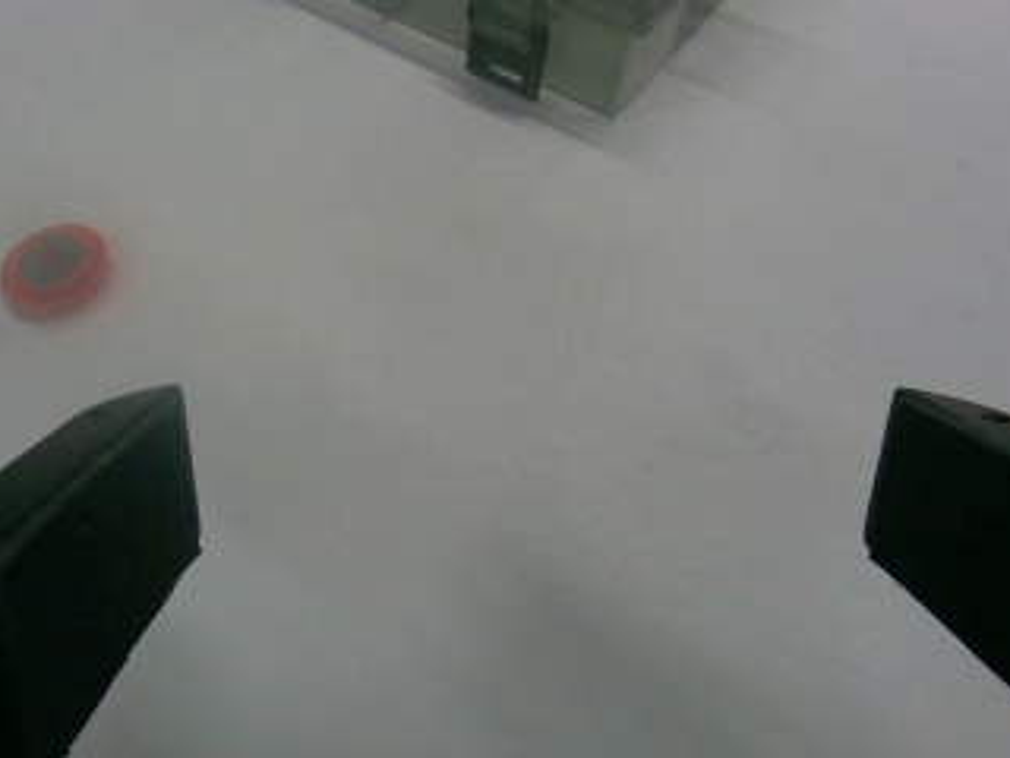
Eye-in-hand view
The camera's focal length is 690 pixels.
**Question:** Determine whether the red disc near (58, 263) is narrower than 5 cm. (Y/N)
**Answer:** Y

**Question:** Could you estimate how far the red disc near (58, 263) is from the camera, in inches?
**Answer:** I'd say 7.5 in.

